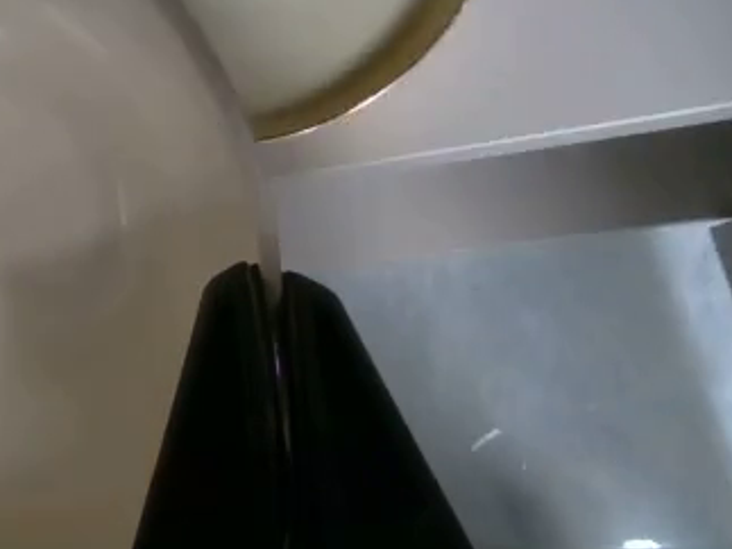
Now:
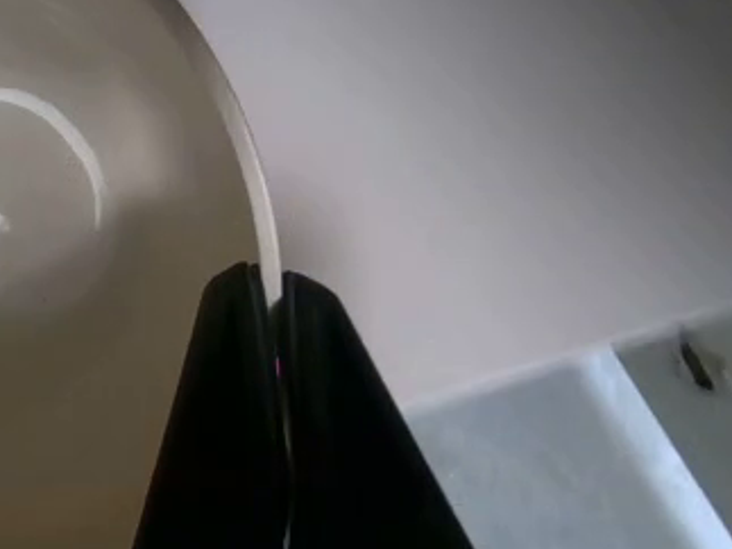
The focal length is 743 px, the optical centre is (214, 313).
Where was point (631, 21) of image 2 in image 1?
out of view
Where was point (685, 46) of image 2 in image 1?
out of view
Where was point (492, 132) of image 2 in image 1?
out of view
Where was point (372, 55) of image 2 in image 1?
out of view
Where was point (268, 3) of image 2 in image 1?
out of view
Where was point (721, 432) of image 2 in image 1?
out of view
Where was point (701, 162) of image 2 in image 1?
out of view
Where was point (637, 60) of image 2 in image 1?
out of view
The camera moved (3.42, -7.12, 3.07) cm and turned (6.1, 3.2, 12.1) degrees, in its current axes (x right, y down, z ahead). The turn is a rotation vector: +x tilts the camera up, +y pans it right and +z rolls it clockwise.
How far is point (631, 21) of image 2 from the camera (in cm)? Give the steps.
Same point in image 1: out of view, so can't triangulate
Depth ≈ 18.6 cm
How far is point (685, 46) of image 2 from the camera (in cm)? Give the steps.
Same point in image 1: out of view, so can't triangulate
Depth ≈ 18.3 cm
